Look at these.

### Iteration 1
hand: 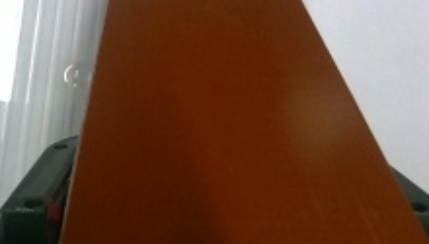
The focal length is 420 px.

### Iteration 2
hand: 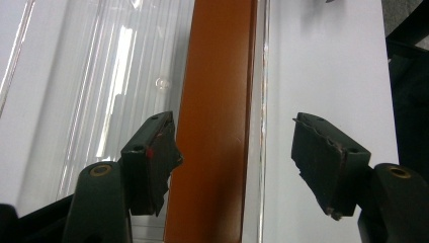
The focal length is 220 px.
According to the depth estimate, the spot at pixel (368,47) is 23.3 centimeters from the camera.
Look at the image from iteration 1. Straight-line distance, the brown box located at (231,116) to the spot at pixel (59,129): 13.9 centimeters.
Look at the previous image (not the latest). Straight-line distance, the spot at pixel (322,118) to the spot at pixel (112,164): 4.4 centimeters.
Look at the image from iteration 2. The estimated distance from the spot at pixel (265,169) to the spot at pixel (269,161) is 0.8 centimeters.
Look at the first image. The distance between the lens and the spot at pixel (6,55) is 20.7 centimeters.
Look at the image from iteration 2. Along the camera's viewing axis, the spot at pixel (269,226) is 19.2 centimeters out.
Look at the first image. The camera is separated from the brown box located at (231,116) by 8.7 centimeters.
